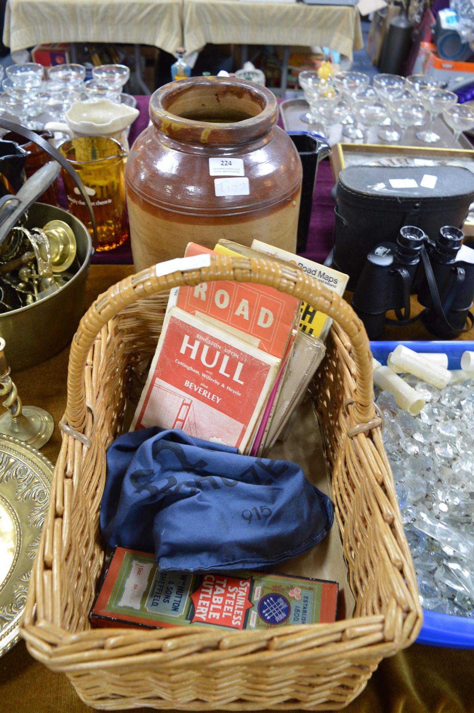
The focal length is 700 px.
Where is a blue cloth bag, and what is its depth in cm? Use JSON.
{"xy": [207, 504], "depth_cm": 73.0}
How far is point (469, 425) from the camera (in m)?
0.82
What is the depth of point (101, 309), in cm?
64.5
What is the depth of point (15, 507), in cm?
74.7
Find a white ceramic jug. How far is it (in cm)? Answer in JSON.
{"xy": [97, 120], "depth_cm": 105.8}
